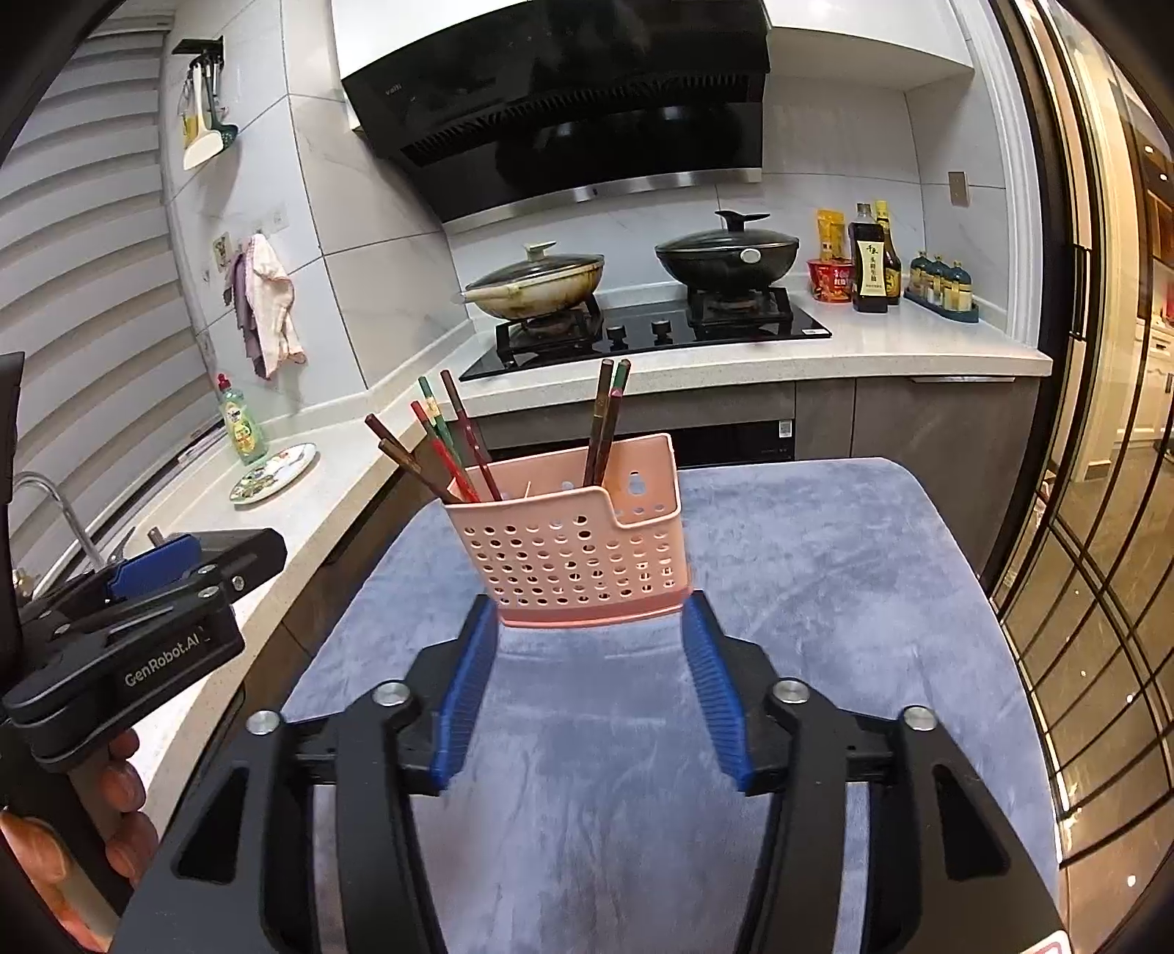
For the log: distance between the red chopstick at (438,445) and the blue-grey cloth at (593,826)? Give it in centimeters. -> 32.4 cm
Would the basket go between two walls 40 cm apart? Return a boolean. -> true
